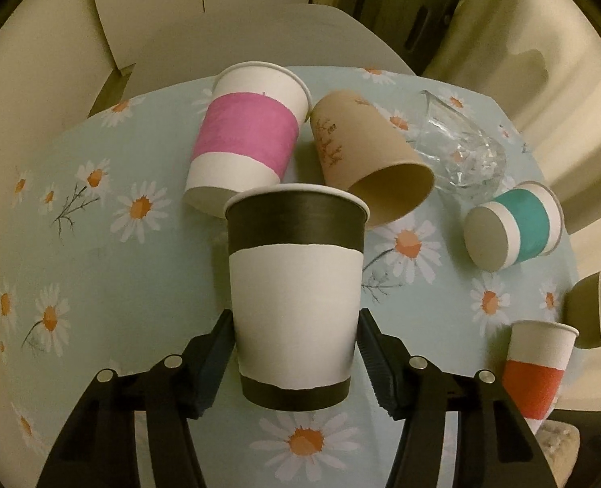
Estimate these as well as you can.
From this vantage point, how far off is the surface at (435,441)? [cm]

~4.0 centimeters.

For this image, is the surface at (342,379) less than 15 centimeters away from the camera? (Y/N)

Y.

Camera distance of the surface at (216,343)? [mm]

~85 millimeters.

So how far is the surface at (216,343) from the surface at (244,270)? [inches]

~1.2 inches.

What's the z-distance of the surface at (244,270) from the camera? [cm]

~9.8 centimeters.

